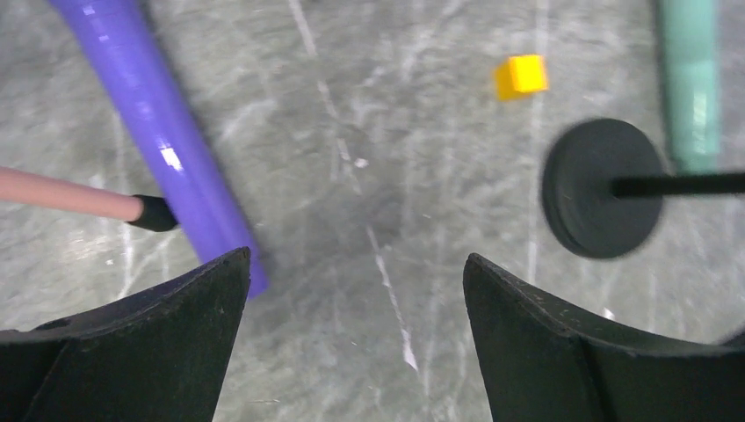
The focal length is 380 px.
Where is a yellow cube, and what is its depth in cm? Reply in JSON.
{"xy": [521, 79], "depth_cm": 26.5}
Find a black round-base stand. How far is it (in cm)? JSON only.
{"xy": [601, 223], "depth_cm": 29.6}
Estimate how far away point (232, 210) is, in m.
0.22
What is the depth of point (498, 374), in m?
0.11
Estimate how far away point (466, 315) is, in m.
0.28
